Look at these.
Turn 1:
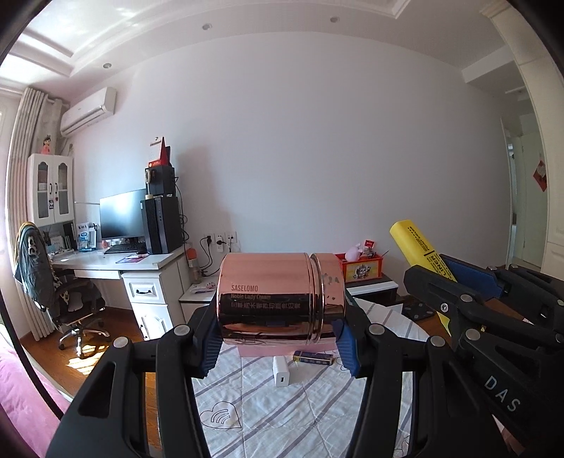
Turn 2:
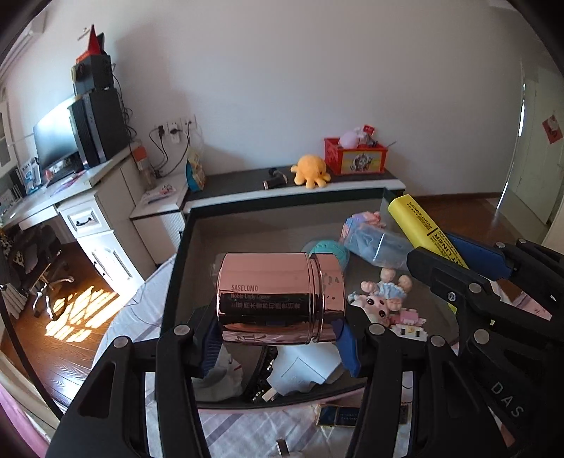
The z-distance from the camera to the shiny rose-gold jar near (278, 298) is 0.08 m.
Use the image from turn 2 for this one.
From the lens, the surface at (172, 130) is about 1.02 m away.
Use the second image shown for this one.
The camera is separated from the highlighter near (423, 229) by 0.10 m.
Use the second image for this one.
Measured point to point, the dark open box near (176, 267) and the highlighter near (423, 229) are 0.21 m apart.
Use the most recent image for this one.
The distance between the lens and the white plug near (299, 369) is 0.13 m.
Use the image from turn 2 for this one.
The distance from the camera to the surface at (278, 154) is 1.24 m.
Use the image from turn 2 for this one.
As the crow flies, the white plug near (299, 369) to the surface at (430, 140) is 1.83 m.
